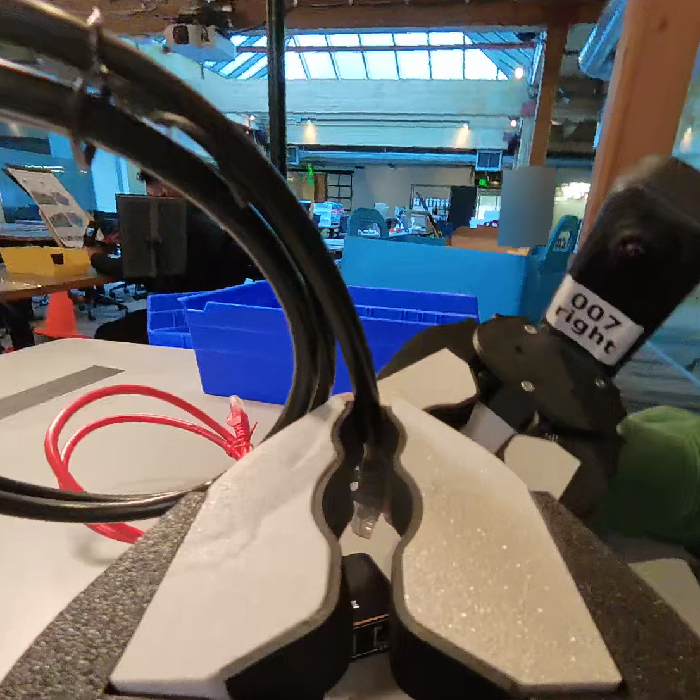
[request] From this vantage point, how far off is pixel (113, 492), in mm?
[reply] 355 mm
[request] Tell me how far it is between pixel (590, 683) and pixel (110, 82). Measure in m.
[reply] 0.102 m
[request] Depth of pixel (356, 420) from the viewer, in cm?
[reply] 12.1 cm
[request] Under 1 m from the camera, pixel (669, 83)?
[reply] no
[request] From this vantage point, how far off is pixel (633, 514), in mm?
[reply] 282 mm
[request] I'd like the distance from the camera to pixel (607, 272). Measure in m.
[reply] 0.207 m
